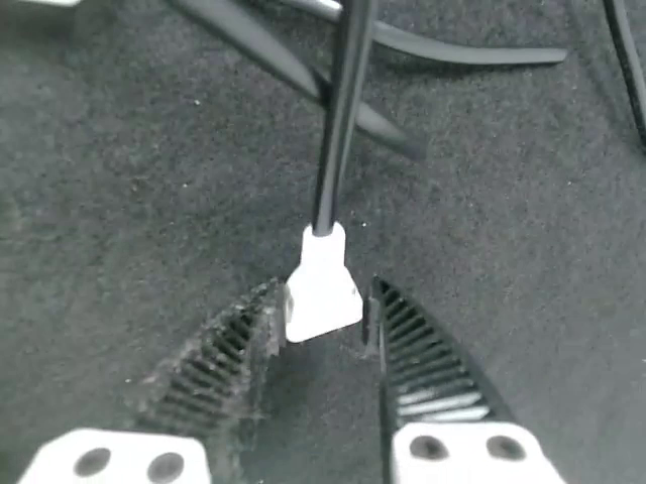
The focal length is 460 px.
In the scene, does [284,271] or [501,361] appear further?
[501,361]

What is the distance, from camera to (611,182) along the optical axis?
185mm

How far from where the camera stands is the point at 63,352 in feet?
0.39

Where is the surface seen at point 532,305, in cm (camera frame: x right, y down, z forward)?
(8.7, 2.8, 18.7)

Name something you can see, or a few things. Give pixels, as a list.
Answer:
- small white plug [323,290]

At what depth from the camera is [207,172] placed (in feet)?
0.40

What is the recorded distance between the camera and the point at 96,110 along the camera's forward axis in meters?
0.11

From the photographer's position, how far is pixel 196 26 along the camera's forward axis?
0.362 ft

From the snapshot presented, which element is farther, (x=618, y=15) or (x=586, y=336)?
(x=586, y=336)

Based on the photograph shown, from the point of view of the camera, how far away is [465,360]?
0.311 ft

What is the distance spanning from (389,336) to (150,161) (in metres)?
0.07

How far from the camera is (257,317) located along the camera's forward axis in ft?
0.37

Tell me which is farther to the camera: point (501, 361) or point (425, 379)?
point (501, 361)

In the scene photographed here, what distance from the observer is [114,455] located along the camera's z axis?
7.3 centimetres

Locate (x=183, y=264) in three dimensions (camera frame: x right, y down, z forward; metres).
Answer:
(-0.037, 0.008, 0.125)

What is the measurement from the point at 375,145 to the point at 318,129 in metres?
0.02

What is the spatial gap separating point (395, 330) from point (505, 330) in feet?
0.33

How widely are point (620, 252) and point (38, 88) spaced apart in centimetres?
22.1
